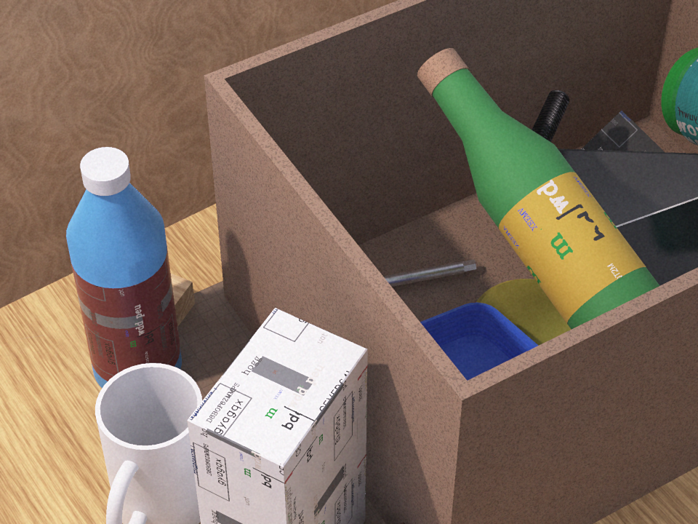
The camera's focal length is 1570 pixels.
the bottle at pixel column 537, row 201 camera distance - 0.969 meters
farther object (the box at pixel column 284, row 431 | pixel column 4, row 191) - pixel column 4, row 191
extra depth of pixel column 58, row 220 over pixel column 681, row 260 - 0.621 meters
